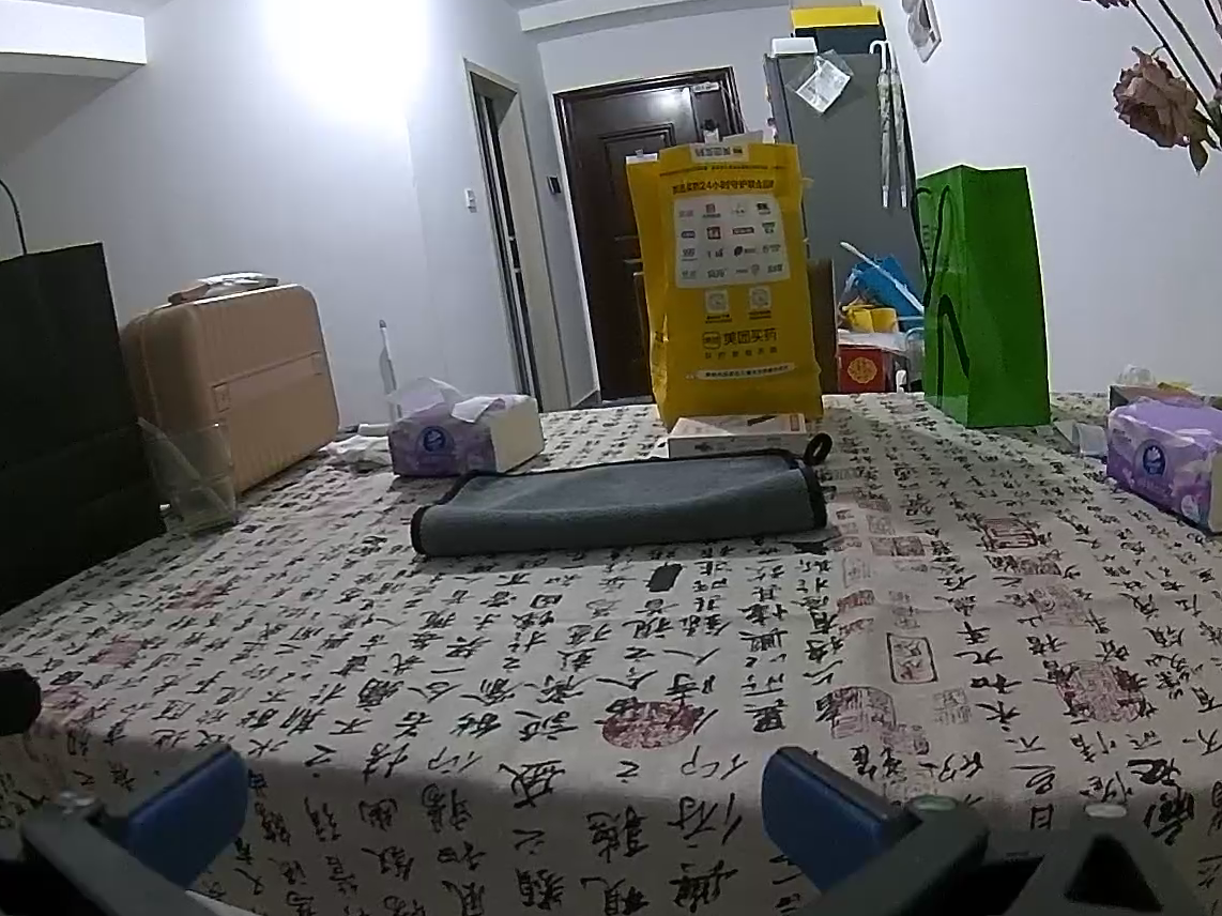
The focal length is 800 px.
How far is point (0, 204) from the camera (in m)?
3.56
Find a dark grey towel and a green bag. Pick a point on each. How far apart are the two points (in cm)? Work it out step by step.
Dark grey towel: pixel (716, 495), depth ≈ 52.5 cm
Green bag: pixel (983, 375), depth ≈ 68.4 cm
Offset in the image plane ≈ 36.8 cm
Depth offset = 68.4 − 52.5 = 15.9 cm
Straight-line distance = √(offset in the image plane² + depth offset²) = √(36.8² + 15.9²) = 40.1 cm
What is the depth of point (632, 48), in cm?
426.5
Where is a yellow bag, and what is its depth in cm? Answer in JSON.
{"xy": [716, 211], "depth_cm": 72.6}
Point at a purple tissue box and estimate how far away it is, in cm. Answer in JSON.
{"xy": [1179, 443], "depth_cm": 40.1}
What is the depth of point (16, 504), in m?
0.65
